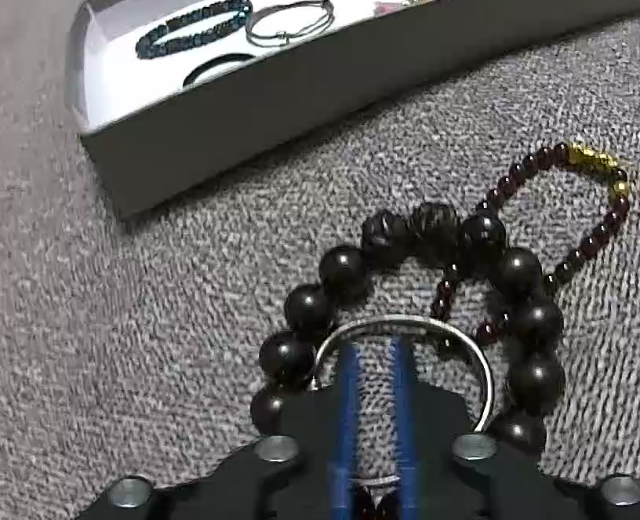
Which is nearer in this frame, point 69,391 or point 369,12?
point 69,391

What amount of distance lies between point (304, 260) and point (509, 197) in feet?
0.210

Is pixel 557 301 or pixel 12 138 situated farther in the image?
pixel 12 138

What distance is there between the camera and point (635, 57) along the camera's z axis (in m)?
0.166

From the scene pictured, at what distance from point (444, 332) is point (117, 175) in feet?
0.355

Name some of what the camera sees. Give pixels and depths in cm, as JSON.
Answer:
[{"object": "grey box", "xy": [378, 72], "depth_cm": 15.6}]

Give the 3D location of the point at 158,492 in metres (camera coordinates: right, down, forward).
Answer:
(-0.029, 0.040, 0.074)

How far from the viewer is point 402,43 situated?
0.151 meters

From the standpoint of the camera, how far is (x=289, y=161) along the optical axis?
163 mm

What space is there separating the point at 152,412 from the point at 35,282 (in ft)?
0.245

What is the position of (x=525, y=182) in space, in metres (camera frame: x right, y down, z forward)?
(0.063, -0.024, 0.138)

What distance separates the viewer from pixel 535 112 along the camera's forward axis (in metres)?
0.151

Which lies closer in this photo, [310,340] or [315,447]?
[315,447]

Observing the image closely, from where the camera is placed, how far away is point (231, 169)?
0.545 ft

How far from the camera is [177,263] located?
0.479ft

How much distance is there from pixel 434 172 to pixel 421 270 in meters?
0.036

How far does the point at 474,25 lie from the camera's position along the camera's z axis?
0.157m

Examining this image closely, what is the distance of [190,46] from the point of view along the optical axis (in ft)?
0.749
